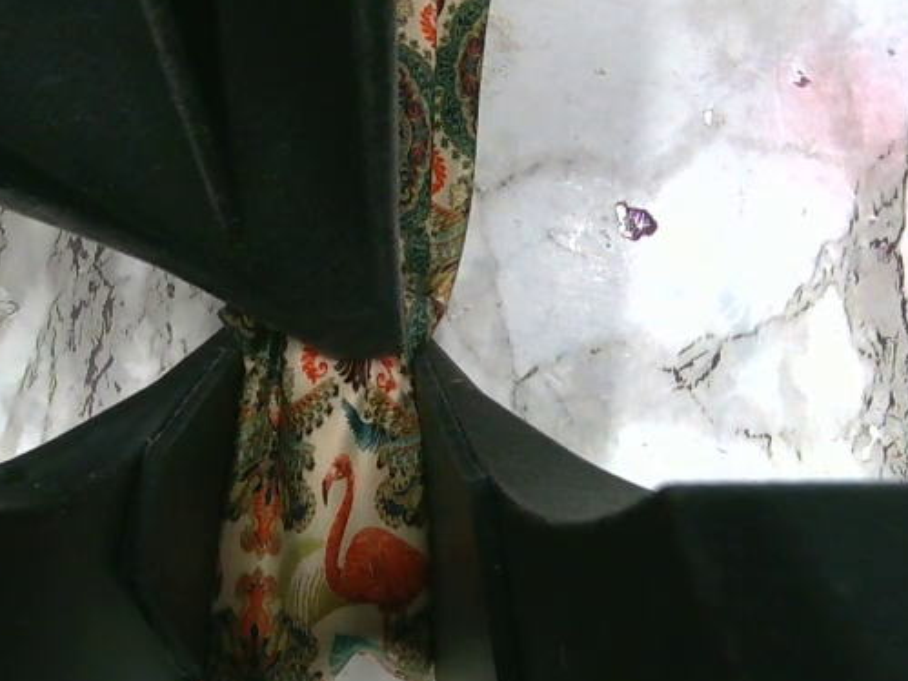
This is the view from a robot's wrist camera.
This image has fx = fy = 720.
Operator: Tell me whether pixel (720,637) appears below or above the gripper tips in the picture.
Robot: Below.
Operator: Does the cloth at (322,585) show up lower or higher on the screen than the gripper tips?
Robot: Lower.
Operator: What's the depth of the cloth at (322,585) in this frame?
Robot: 12 cm.
